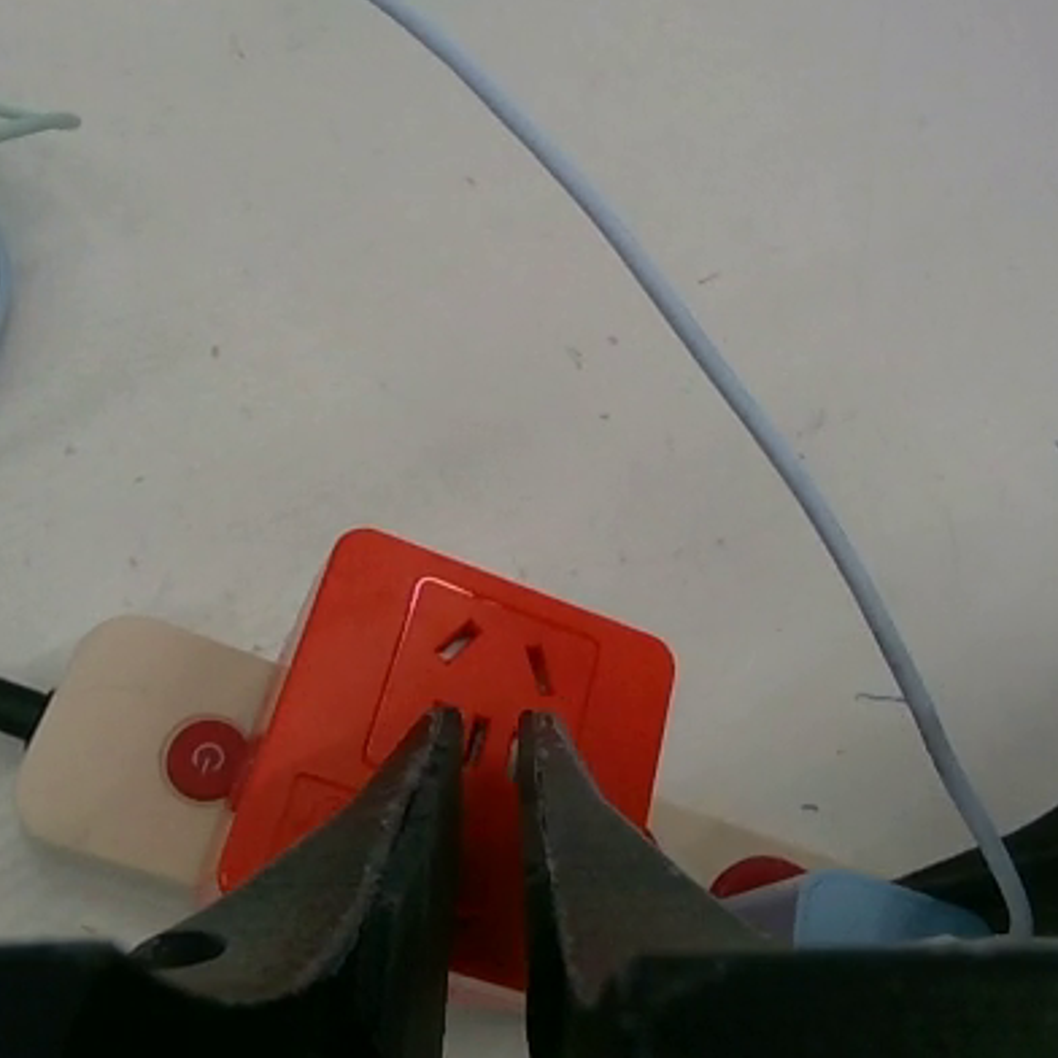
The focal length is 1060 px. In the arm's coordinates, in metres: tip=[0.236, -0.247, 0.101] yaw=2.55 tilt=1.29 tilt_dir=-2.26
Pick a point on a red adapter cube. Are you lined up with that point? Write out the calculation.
Red adapter cube: at (576, 667)
Going straight down, the gripper lands at: (480, 738)
Offset right in the picture ≈ 0.015 m
Offset up in the picture ≈ 0.013 m
Picture right, in the arm's axes = (cos(yaw), sin(yaw)) = (cos(2.55), sin(2.55)) = (-0.830, 0.558)
Picture up, in the arm's axes = (-sin(yaw), cos(yaw)) = (-0.558, -0.830)
Move = offset right × picture right + offset up × picture up = 0.015 × (-0.830, 0.558) + 0.013 × (-0.558, -0.830) = (-0.020, -0.002) m
Target = tip + move = (0.236, -0.247) + (-0.020, -0.002) = (0.216, -0.249) m
Distance to move = √((-0.020)² + (-0.002)²) = 0.02010 m
Lined up (within 0.02 m)? 0.02010 ≥ 0.02, so no
